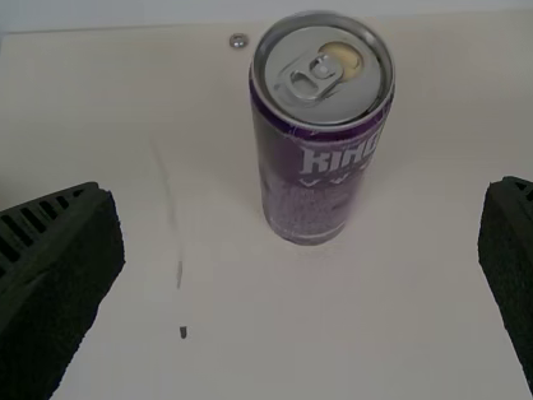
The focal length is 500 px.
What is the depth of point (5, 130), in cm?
32.3
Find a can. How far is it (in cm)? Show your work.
Pixel: (323, 70)
Edge pixels: (254, 128), (381, 128)
Size in the image = 381 - 254 = 127 px
Physical size ≈ 5.0 cm
Distance = focal length * physical size / size in the image = 500 * 5.0 / 127 = 19.7 cm
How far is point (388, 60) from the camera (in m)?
0.191
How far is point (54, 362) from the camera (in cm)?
8.7
